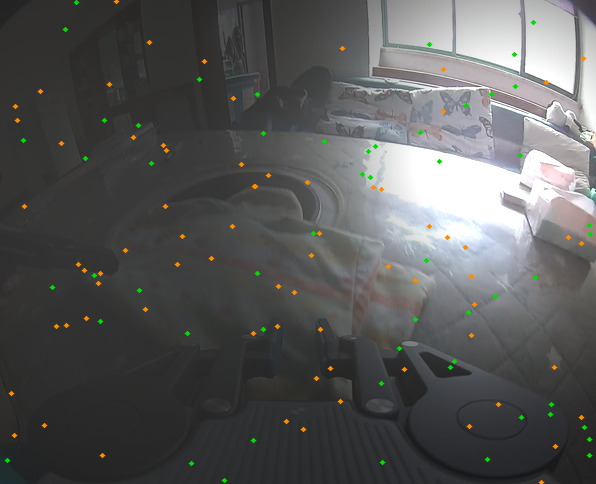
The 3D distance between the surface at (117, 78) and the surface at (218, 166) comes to 194.3 inches.
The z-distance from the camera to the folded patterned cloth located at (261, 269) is 8.7 inches.
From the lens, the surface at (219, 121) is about 100.5 inches away.
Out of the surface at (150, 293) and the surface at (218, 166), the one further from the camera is the surface at (218, 166).
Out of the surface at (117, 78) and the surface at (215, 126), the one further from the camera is the surface at (117, 78).
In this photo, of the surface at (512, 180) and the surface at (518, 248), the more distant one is the surface at (512, 180).
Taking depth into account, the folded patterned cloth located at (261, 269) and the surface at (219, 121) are 112.2 inches apart.
